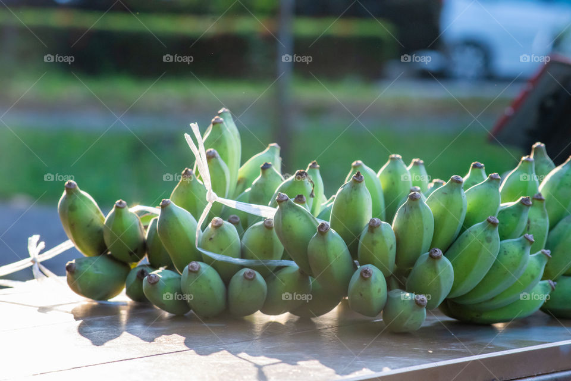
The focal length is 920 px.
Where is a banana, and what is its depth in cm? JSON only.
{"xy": [506, 310], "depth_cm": 97.3}
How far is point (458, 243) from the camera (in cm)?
94.6
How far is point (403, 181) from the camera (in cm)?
103.5
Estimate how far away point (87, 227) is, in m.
1.034
